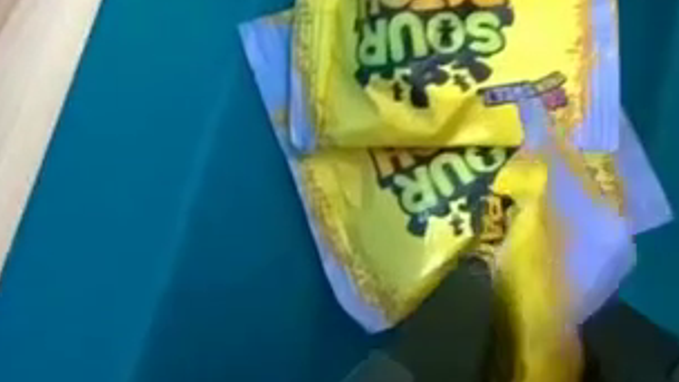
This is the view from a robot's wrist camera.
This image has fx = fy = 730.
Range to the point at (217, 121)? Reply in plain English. The camera sees the point at (217, 121) at a depth of 0.173 metres.
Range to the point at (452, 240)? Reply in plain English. The camera sees the point at (452, 240) at a depth of 0.154 metres.
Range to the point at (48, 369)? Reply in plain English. The camera sees the point at (48, 369) at a depth of 0.126 metres.
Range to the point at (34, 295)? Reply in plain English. The camera sees the point at (34, 295) at a depth of 0.112 metres.
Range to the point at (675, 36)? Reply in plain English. The camera sees the point at (675, 36) at a depth of 0.178 metres.
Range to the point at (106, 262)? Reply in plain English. The camera sees the point at (106, 262) at a depth of 0.141 metres.
